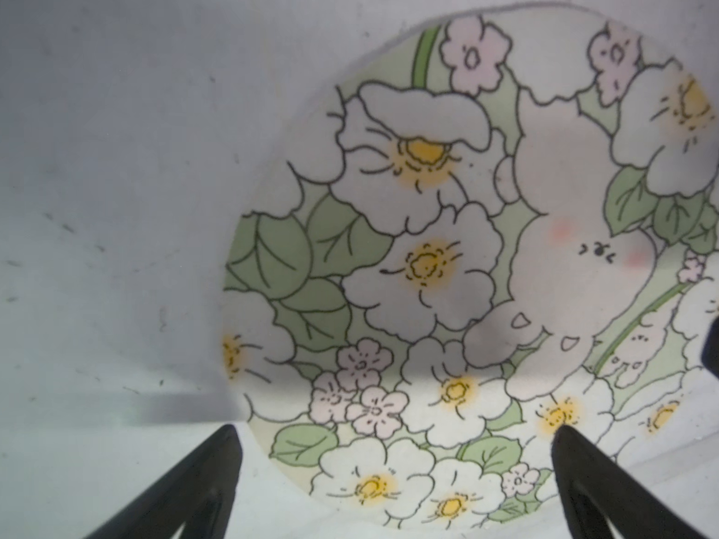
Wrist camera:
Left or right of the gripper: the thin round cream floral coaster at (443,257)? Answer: Right.
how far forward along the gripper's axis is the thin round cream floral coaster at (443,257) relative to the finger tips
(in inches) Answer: 0.9 inches.
